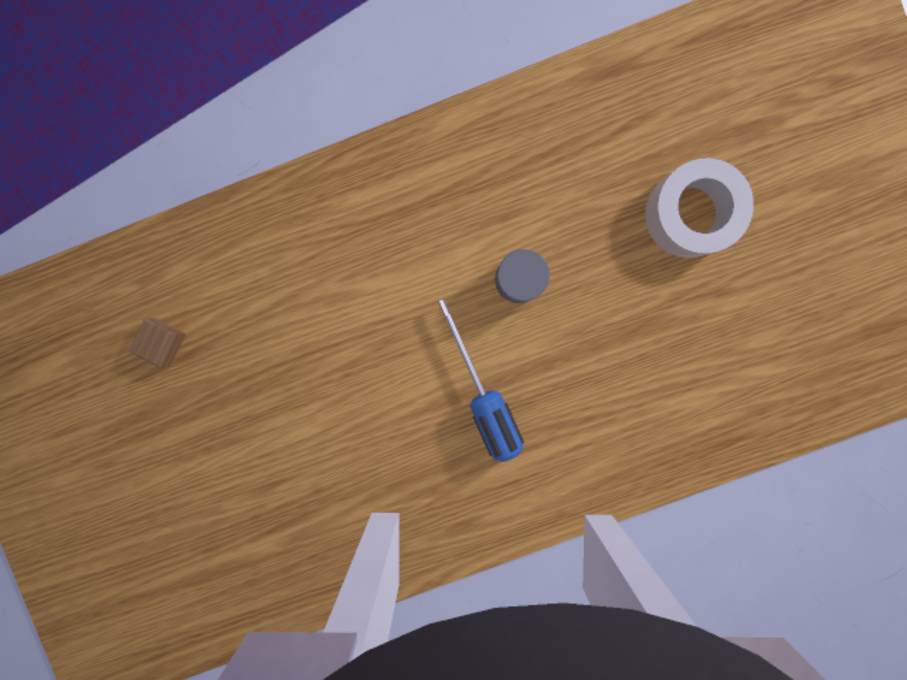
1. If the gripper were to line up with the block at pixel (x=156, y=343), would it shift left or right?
Left.
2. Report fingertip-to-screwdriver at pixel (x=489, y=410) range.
15.5 cm.
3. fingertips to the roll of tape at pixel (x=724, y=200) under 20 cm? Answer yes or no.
No.
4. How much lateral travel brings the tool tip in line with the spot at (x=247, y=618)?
14.4 cm left.
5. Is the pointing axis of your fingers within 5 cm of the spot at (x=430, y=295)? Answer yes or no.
No.
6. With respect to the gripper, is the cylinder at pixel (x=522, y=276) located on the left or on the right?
Right.
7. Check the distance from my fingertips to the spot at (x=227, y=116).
30.4 cm.
